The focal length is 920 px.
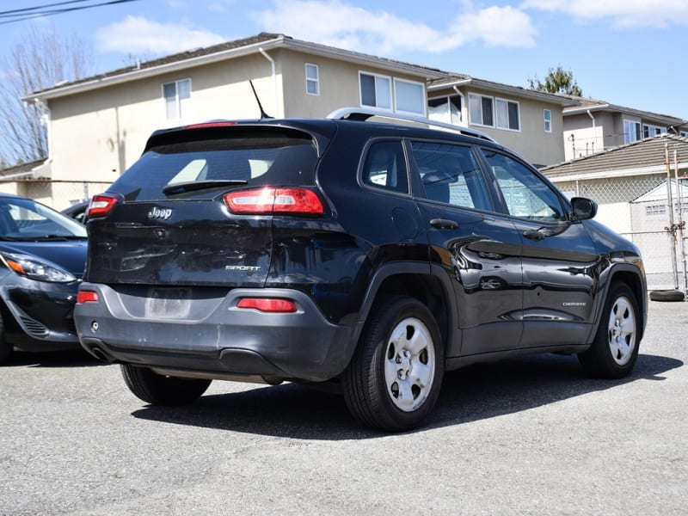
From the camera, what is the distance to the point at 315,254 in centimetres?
487

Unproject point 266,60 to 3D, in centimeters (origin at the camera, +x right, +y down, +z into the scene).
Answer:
(-228, -577, 2703)

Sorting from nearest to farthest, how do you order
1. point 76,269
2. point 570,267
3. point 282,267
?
point 282,267
point 570,267
point 76,269

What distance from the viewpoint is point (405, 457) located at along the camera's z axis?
475cm

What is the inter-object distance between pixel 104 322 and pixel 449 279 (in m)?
2.07

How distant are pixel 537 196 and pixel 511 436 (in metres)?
2.36

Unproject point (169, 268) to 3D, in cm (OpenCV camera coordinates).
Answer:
(-97, 6, 513)

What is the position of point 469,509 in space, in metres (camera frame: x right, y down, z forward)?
(0.53, 1.06, 3.88)

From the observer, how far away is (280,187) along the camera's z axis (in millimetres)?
4934

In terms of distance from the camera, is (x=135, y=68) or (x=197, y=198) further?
(x=135, y=68)

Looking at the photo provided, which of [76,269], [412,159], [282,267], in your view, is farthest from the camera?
[76,269]

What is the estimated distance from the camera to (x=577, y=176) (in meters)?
27.5

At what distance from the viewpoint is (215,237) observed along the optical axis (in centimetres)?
500

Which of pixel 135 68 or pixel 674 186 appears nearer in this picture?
pixel 674 186

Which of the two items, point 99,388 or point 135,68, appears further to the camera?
point 135,68

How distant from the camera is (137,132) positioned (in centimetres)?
3081

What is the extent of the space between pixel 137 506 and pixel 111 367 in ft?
14.2

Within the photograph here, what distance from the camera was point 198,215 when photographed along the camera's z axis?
5055mm

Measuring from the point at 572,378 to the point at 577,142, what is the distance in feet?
132

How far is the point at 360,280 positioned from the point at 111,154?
92.7 ft

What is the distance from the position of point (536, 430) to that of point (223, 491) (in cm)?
211

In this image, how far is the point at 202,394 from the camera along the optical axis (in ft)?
21.4

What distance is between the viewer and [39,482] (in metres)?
4.32
